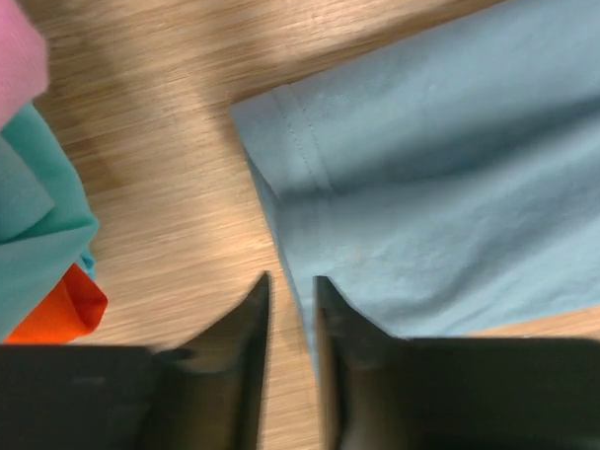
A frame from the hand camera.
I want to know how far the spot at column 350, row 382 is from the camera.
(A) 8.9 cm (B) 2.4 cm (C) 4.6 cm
A

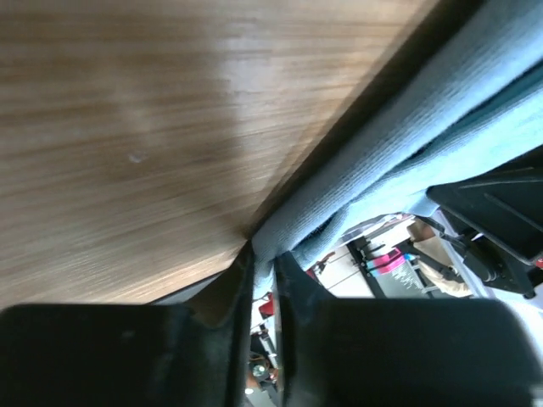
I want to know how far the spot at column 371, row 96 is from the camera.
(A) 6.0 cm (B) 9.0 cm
A

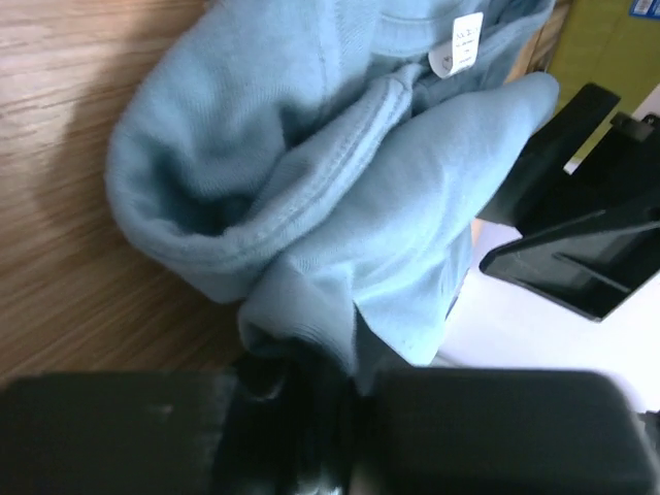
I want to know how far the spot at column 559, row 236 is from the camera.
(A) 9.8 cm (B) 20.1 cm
B

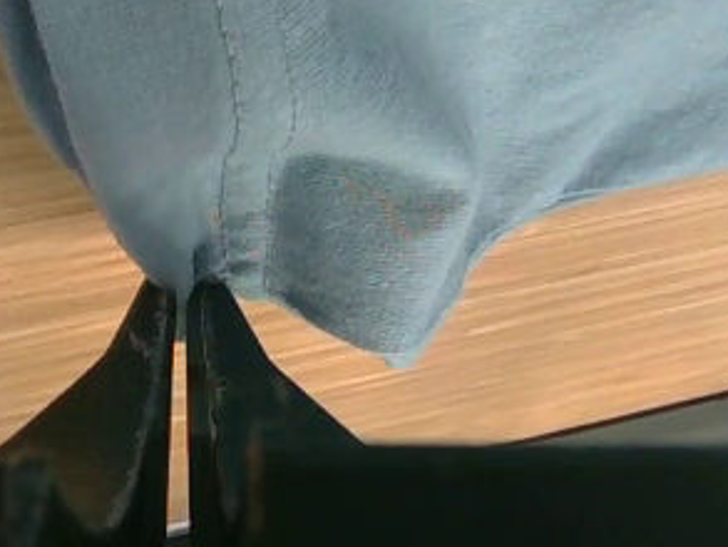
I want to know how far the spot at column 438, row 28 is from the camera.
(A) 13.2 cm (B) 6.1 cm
A

